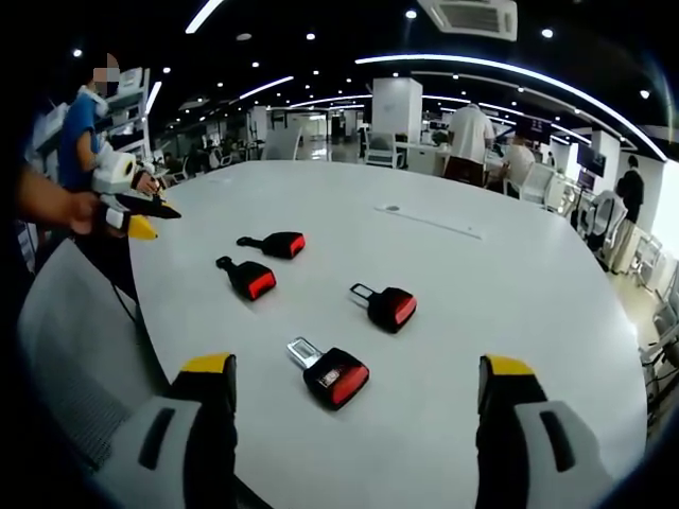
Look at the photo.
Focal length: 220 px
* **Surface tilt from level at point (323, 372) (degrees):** 13
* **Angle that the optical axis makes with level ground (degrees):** 32
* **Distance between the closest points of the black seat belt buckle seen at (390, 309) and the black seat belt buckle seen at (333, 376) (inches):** 2.6
